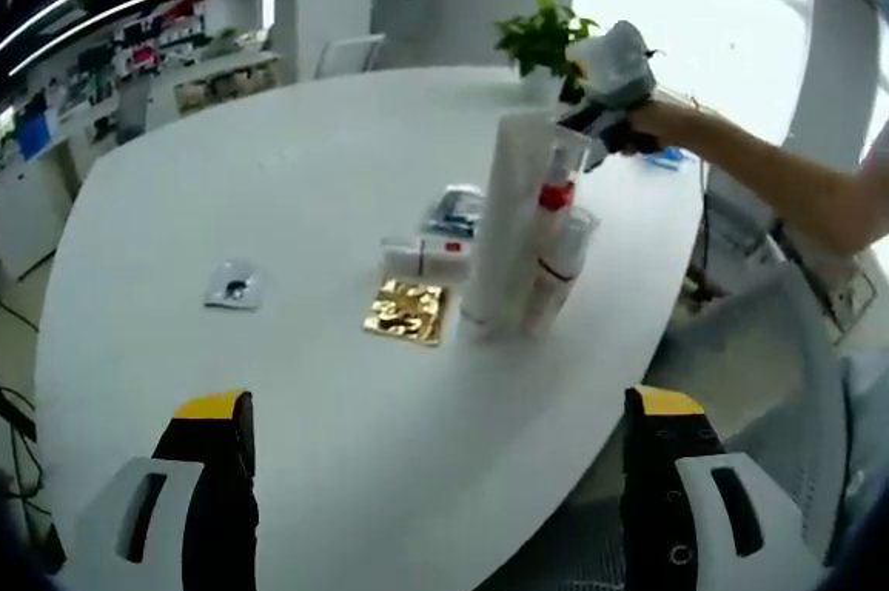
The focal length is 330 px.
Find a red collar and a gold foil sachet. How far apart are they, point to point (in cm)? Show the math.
Red collar: pixel (556, 196), depth ≈ 20.6 cm
Gold foil sachet: pixel (407, 310), depth ≈ 28.3 cm
Gap across the image ≈ 13.7 cm
Depth gap = 28.3 - 20.6 = 7.7 cm
Straight-line distance = √(gap across the image² + depth gap²) = √(13.7² + 7.7²) = 15.7 cm
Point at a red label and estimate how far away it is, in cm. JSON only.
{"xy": [453, 247], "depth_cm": 30.6}
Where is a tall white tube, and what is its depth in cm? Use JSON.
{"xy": [499, 223], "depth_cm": 18.0}
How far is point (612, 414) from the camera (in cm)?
21.1
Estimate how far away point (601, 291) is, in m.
0.32
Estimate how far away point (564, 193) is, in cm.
20.7
